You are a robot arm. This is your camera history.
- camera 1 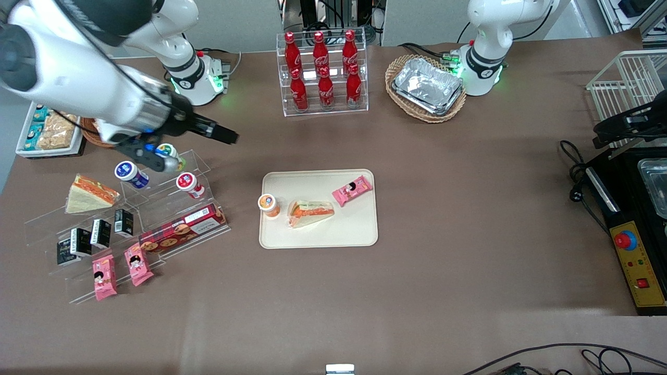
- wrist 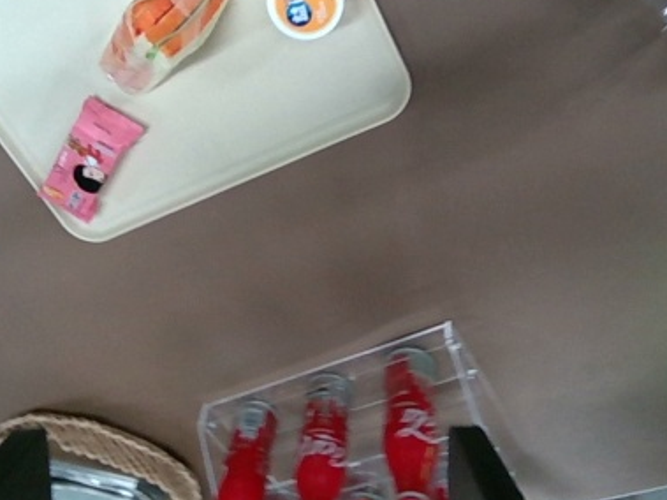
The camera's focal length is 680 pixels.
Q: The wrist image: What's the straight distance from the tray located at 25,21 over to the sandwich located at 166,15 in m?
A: ~0.188 m
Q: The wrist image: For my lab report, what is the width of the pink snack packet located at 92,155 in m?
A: ~0.049 m
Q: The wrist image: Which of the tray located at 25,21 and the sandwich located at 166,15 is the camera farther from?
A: the tray
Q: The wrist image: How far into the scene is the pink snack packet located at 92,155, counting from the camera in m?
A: ~0.616 m
